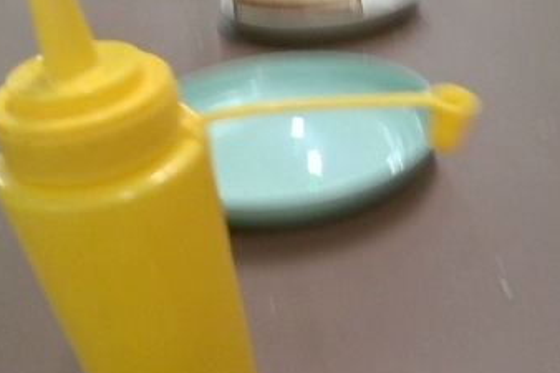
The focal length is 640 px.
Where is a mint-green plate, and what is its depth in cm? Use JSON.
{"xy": [289, 169], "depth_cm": 38.3}
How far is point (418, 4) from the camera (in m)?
0.626
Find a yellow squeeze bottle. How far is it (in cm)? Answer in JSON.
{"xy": [105, 188], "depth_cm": 12.2}
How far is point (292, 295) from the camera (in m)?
0.301
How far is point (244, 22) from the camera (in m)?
0.581
